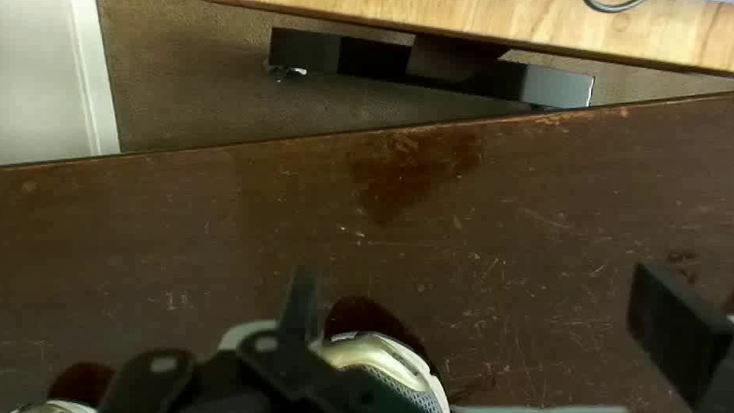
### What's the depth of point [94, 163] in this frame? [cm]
47.2cm.

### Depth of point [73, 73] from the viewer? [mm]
1085mm.

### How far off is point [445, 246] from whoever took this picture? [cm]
46.7cm.

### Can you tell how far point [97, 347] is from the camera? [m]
0.498m.

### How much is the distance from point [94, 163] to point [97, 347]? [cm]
15.9cm.

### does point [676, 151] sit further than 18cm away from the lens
Yep.

